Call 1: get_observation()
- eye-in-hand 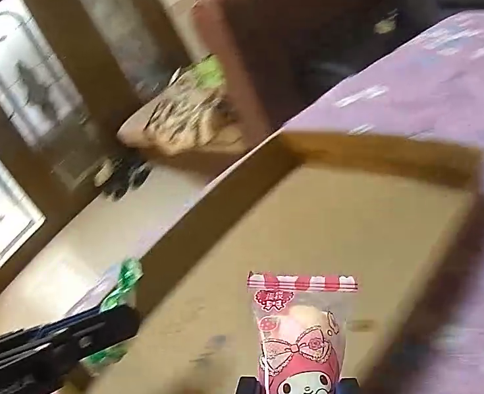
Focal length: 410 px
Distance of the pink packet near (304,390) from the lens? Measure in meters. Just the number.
0.10
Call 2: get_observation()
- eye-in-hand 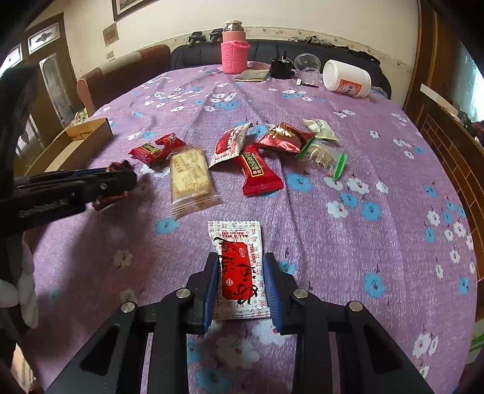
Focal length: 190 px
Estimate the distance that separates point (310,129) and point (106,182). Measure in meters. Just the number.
0.24
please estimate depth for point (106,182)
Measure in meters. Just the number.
0.11
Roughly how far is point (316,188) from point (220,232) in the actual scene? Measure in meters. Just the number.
0.10
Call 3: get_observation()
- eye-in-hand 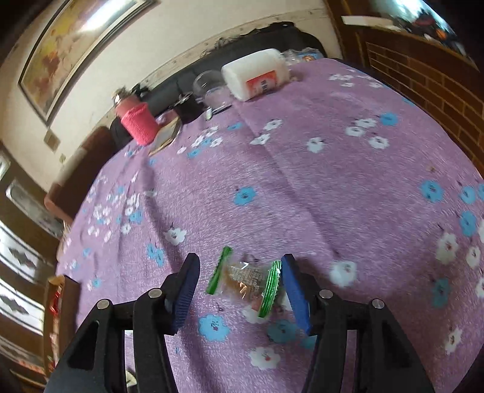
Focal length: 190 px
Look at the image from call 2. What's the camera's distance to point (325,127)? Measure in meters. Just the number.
0.20
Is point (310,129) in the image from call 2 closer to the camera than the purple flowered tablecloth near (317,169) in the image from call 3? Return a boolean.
false
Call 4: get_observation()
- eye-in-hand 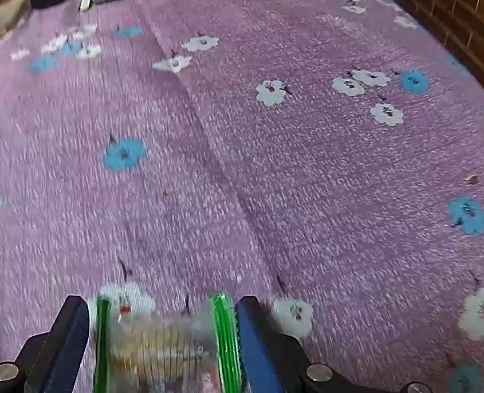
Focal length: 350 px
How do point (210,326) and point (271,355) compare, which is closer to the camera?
point (271,355)
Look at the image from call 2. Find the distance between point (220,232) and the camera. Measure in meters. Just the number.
0.13
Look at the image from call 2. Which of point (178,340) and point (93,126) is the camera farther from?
point (93,126)
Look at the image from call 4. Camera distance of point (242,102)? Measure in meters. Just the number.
0.19
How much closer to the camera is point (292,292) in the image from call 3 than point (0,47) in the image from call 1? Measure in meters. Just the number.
2.31
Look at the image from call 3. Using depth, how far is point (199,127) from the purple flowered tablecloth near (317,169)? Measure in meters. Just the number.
0.26
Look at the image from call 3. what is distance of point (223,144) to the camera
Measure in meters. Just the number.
0.25
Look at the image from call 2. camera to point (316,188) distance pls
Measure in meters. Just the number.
0.16
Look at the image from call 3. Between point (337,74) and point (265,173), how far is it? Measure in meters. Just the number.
0.27
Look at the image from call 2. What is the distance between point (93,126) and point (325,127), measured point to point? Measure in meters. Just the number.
0.40
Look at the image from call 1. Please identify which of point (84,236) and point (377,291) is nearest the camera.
point (377,291)
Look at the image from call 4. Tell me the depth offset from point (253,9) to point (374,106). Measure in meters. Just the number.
-0.08
